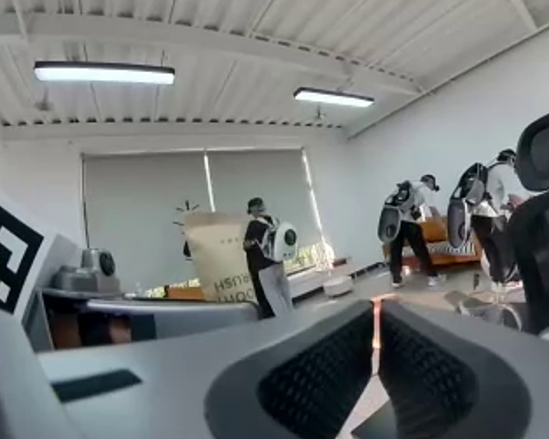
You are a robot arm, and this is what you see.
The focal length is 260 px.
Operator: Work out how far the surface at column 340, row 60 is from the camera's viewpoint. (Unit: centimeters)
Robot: 264 centimeters
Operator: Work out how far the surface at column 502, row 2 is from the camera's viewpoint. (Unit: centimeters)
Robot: 142 centimeters
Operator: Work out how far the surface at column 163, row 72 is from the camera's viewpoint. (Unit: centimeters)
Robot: 213 centimeters
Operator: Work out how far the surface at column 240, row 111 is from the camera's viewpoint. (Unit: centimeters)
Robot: 377 centimeters
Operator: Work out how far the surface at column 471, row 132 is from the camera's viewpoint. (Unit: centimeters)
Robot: 279 centimeters
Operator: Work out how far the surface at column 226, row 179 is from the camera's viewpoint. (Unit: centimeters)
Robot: 426 centimeters
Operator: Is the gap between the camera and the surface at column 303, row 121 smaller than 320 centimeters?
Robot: Nope
